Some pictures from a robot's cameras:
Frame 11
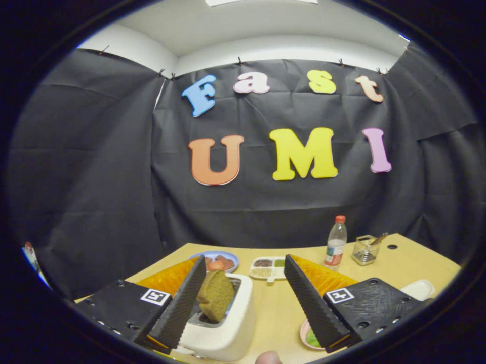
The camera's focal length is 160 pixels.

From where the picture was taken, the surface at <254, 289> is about 38.5 cm away.
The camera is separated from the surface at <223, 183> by 86.9 cm.
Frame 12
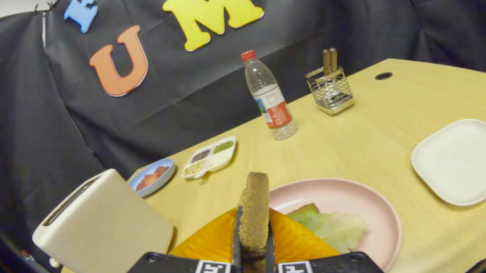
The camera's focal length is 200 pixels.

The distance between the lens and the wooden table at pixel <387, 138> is 27.2 cm.
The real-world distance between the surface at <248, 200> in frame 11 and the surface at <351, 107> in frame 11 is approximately 94.1 cm.
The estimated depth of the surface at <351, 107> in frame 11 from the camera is 75.6 cm.
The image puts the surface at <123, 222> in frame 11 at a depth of 65.1 cm.
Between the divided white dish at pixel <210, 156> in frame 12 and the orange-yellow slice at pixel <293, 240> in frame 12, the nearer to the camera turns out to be the orange-yellow slice.
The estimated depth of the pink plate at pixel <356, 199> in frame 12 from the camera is 19.0 cm.
